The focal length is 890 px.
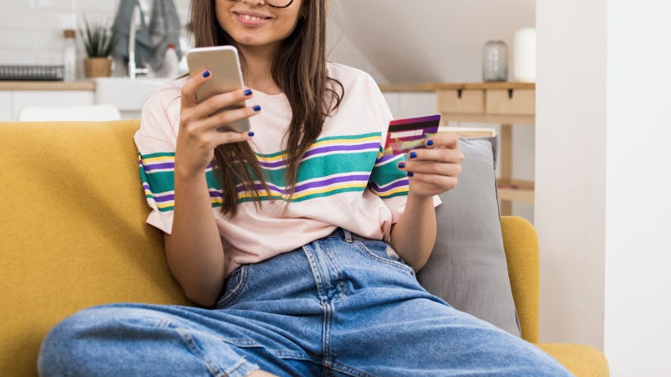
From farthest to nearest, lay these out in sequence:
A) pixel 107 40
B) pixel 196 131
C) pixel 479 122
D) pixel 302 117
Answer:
1. pixel 107 40
2. pixel 479 122
3. pixel 302 117
4. pixel 196 131

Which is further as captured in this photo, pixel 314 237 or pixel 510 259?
pixel 510 259

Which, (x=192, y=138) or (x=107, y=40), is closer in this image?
(x=192, y=138)

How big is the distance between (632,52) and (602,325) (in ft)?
1.80

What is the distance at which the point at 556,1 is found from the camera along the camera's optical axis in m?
1.84

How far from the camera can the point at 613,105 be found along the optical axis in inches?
68.0

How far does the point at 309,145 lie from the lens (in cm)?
153

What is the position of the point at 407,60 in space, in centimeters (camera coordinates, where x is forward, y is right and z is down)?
(513, 42, -74)

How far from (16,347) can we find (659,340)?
4.15ft

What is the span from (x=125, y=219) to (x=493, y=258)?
0.69 meters

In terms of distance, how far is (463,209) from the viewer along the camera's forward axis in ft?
5.66

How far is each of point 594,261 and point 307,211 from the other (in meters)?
0.65

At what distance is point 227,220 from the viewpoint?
149 cm

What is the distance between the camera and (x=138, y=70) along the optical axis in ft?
16.5

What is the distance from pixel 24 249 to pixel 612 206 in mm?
1092

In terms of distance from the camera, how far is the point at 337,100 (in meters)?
1.61

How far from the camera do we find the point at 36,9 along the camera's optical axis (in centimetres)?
496

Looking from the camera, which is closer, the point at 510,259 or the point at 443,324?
the point at 443,324

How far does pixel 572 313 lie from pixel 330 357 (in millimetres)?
731

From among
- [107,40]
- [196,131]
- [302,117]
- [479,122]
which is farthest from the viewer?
[107,40]

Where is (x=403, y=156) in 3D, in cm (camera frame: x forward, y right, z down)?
(147, 11, -5)

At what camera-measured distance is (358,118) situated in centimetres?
159

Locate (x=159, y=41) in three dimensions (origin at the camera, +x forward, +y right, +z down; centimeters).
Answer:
(510, -100, -84)
